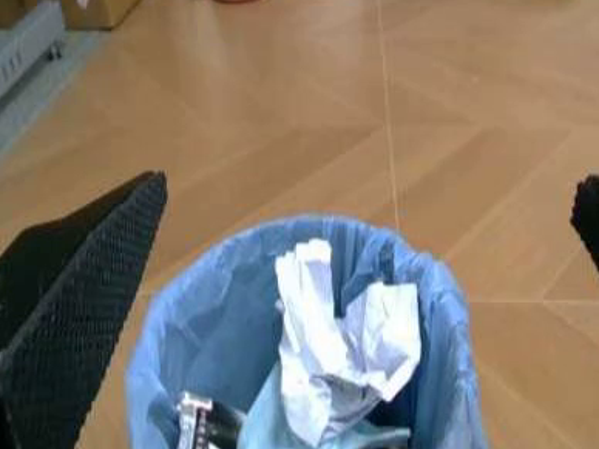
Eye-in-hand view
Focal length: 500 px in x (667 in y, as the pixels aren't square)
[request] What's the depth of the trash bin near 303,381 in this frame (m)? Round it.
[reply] 0.39 m
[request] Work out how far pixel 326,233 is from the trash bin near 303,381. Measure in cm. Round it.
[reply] 11 cm
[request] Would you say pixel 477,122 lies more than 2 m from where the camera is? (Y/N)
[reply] N
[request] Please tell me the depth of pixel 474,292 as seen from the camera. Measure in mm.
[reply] 741 mm
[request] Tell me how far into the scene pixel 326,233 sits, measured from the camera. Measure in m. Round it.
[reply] 0.45 m
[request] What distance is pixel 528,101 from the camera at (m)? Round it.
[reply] 1.10 m
